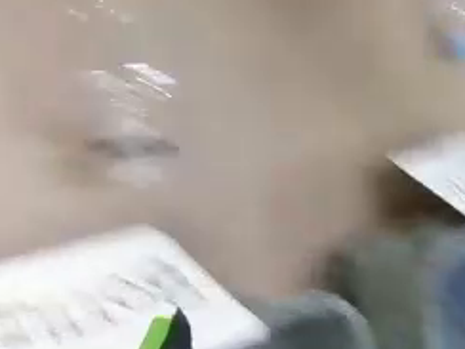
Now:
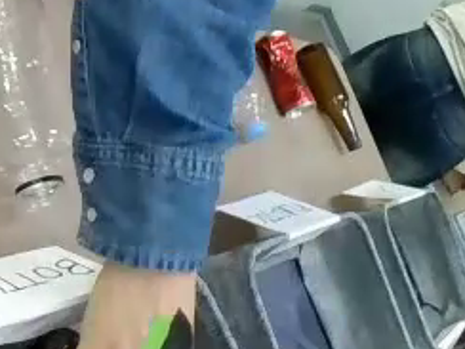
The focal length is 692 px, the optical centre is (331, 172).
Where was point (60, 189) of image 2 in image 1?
[172, 135]
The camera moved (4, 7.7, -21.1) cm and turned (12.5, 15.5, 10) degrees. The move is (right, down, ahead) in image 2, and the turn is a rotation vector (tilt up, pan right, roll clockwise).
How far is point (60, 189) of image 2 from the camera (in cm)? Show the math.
Match in image 1: (172, 135)
Lens distortion: too large to triangulate
Depth ~ 59.0 cm
